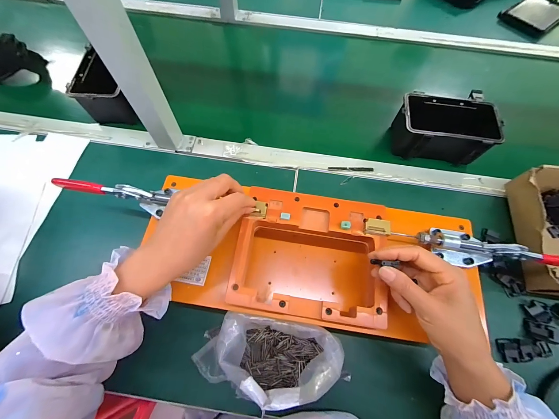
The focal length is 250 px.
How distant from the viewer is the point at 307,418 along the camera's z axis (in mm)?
306

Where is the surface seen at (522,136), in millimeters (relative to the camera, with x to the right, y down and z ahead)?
(1710, -515, 1742)

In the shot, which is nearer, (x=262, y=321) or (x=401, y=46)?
(x=262, y=321)

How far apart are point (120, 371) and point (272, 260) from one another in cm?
25.2

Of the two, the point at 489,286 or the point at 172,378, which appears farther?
the point at 489,286

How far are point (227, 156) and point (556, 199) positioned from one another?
61.7 cm

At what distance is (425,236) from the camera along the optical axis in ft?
1.066

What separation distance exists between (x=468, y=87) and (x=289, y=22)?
143.2cm

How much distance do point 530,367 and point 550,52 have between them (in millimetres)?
790

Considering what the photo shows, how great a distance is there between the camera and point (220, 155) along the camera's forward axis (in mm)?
495

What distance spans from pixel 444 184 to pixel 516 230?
13.5 centimetres

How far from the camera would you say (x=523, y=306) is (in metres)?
0.400

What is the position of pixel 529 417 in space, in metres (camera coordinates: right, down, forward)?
(0.262, 0.218, 0.260)

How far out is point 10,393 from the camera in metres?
0.230

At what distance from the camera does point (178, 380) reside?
1.221 ft

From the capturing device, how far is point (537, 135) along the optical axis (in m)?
1.666

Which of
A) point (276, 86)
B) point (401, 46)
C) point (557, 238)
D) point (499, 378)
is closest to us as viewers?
point (499, 378)

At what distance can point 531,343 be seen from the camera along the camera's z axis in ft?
1.234

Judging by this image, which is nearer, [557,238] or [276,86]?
[557,238]

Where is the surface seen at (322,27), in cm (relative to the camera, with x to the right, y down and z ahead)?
(11.9, -50.8, 69.0)

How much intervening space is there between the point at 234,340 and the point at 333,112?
1513mm

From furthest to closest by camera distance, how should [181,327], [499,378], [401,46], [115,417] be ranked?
1. [401,46]
2. [115,417]
3. [181,327]
4. [499,378]

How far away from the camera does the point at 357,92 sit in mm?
1463
